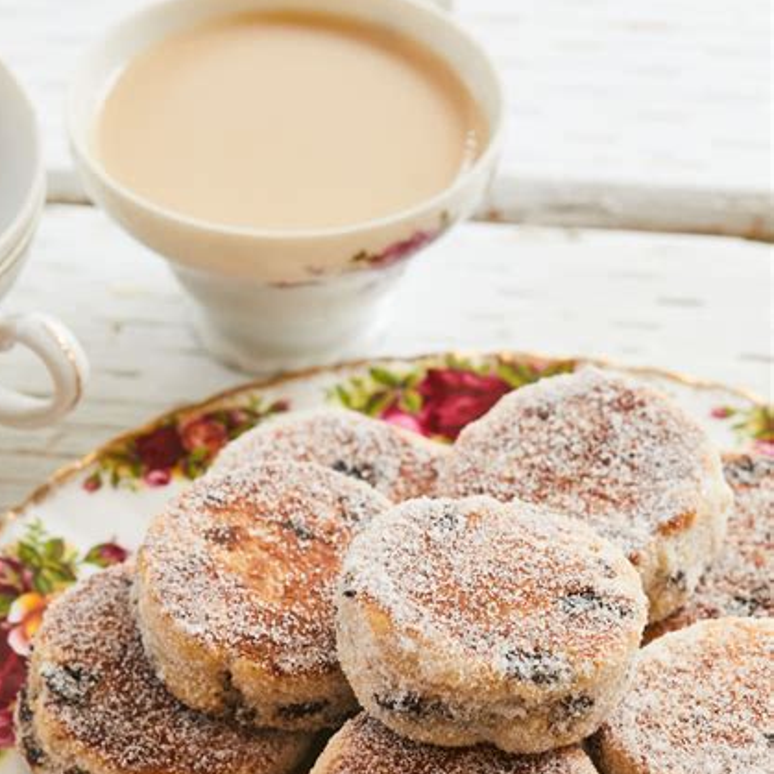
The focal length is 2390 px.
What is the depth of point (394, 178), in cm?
57.7
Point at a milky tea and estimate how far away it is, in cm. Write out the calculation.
Pixel: (287, 122)
Endpoints: (98, 122), (483, 122)
Size in the image = 483 - 98 = 385 px
Actual size ≈ 9.5 cm
Depth = focal length * actual size / size in the image = 2390 * 9.5 / 385 = 59.0 cm
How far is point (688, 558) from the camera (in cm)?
46.0
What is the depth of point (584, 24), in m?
0.71
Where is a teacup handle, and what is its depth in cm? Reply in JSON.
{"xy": [4, 338], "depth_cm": 52.1}
